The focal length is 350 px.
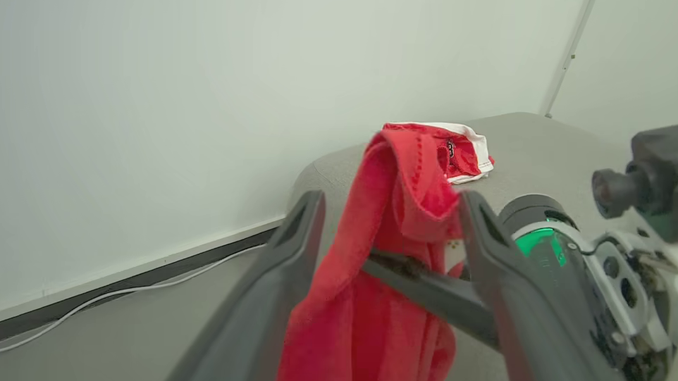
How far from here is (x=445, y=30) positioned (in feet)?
2.830

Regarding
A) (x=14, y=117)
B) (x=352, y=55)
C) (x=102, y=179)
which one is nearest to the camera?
(x=14, y=117)

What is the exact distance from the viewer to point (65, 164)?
22.46 inches

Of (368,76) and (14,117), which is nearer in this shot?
(14,117)

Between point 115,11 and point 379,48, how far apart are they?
1.633ft

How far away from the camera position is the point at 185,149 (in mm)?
671

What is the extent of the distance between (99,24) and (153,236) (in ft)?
1.311

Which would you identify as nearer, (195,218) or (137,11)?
(137,11)

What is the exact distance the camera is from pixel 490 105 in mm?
1170

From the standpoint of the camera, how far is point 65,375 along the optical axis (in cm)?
59.6

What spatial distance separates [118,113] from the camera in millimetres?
575

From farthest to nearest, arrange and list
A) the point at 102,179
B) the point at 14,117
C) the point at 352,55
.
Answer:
1. the point at 352,55
2. the point at 102,179
3. the point at 14,117

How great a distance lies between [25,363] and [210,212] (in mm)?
383

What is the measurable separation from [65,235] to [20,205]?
8.8 centimetres

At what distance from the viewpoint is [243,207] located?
0.820 m

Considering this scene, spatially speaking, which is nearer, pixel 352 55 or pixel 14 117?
pixel 14 117

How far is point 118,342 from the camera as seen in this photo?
66.1 centimetres

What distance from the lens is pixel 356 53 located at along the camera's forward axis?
0.755 metres

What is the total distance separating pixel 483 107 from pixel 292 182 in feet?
2.409

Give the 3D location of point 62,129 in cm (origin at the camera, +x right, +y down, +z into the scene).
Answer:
(-40.7, -9.1, 54.2)

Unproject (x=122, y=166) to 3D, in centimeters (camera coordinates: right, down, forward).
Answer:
(-36.5, -4.1, 62.3)

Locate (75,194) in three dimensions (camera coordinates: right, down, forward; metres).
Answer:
(-0.428, 0.007, 0.603)

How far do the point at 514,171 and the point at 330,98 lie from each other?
16.85 inches
